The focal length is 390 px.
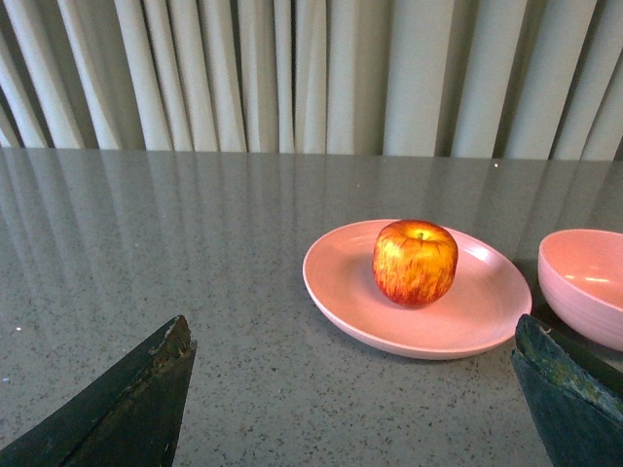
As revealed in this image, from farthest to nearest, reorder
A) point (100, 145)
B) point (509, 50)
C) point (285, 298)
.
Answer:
point (100, 145)
point (509, 50)
point (285, 298)

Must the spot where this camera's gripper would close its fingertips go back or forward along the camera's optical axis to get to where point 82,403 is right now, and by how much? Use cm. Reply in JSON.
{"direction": "back", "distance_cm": 3.3}

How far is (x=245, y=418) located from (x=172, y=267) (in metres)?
0.200

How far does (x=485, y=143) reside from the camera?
711 millimetres

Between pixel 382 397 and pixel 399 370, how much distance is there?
0.093ft

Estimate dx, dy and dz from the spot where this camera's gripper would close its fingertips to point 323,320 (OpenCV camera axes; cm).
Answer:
(0.1, 4.7, 22.3)

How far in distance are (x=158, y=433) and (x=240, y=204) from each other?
0.463 metres

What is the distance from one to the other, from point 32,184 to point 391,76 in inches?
23.88

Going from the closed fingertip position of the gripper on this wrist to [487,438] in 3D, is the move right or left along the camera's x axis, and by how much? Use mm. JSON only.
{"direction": "right", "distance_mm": 98}

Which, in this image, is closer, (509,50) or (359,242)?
(359,242)

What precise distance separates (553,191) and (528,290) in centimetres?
36.0

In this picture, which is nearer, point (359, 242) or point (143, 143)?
point (359, 242)

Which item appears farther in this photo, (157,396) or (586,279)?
(586,279)

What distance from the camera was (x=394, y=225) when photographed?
33.6 cm

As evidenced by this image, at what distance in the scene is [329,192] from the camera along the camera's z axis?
0.577 metres

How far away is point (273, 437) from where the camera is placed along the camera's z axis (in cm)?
23.3

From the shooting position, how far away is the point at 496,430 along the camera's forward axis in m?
0.239

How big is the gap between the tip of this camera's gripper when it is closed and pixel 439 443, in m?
0.178

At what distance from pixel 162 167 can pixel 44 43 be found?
285mm

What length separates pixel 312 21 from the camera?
0.610 metres

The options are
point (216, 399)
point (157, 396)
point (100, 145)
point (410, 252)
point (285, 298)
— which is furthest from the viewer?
point (100, 145)

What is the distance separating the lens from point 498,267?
362 mm

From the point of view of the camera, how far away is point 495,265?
36.5 centimetres

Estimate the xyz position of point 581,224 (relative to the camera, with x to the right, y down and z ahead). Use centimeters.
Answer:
(34.9, -1.9, 49.7)

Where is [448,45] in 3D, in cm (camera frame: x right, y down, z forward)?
(22.3, -31.6, 62.8)

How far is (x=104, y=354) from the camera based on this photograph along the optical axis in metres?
0.289

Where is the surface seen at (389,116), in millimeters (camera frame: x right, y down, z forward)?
(143, -225, 709)
